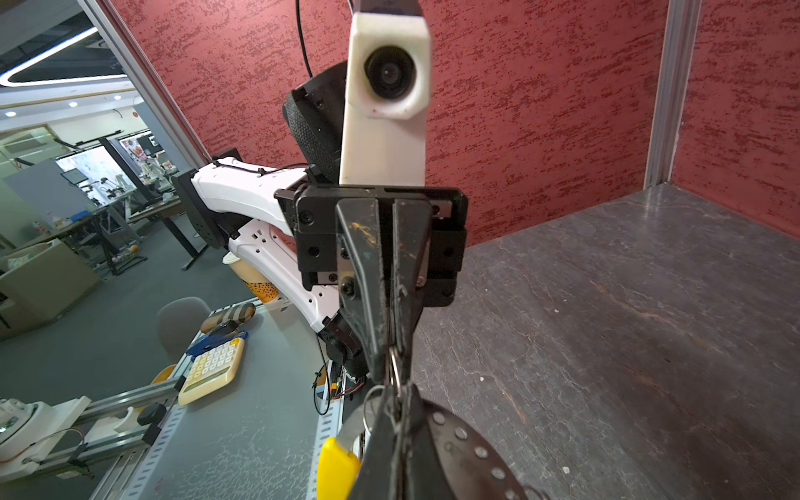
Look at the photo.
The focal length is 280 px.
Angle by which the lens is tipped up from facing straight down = 58°
